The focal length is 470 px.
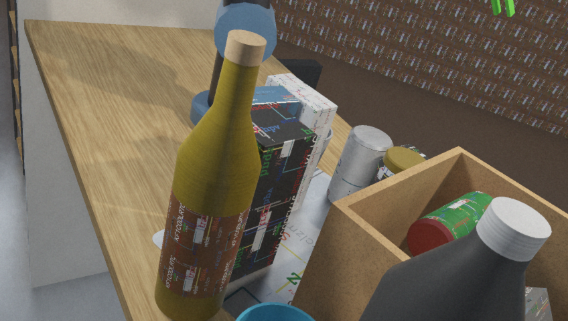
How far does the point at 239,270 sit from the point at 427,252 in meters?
0.314

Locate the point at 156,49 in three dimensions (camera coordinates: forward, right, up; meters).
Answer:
(1.037, -0.280, 0.243)

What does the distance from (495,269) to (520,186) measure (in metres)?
0.380

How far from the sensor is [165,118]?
0.814 metres

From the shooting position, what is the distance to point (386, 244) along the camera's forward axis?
410 mm

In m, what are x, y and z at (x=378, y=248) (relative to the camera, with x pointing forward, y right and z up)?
(0.413, 0.083, -0.077)

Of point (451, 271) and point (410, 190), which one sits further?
point (410, 190)

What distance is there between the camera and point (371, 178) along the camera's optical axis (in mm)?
689

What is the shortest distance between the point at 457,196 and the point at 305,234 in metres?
0.209

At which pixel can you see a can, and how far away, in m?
(358, 161), 0.673 m

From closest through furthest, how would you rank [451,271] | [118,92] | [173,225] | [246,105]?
[451,271] < [246,105] < [173,225] < [118,92]

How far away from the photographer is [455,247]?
251mm

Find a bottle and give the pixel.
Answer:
[212, 191]

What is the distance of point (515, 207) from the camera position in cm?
23.9

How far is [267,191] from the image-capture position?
19.28 inches

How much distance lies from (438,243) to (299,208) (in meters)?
0.266

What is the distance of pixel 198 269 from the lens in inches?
17.62

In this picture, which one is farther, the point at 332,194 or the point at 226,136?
the point at 332,194

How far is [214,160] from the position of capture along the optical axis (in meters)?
0.389
